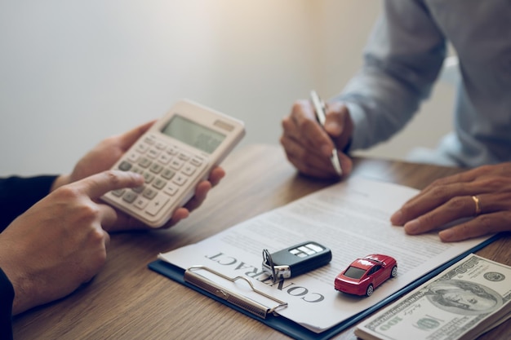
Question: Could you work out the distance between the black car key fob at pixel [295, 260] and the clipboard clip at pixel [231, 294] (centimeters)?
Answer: 7.5 cm

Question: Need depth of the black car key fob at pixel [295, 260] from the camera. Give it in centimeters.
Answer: 86.0 cm

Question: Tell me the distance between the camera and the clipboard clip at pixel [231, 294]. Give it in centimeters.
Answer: 83.1 cm

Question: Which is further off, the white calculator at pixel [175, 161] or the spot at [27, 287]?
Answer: the white calculator at pixel [175, 161]

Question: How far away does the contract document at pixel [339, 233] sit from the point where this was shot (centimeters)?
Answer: 94.2 cm

